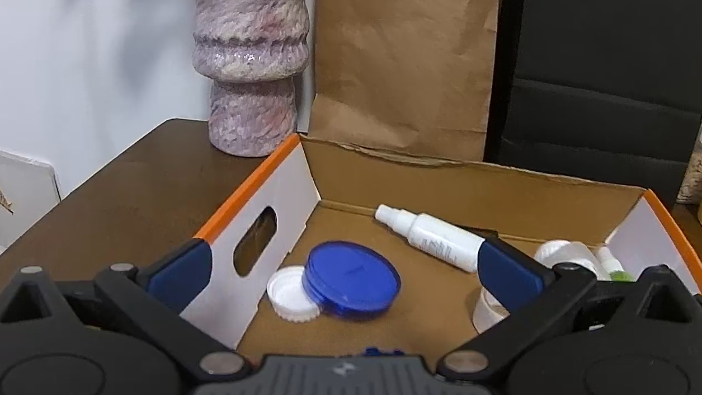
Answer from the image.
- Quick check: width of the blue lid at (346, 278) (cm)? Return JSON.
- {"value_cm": 6.4}
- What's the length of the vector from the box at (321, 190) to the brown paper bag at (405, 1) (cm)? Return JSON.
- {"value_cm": 21.6}
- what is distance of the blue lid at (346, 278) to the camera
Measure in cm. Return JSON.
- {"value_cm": 26.6}
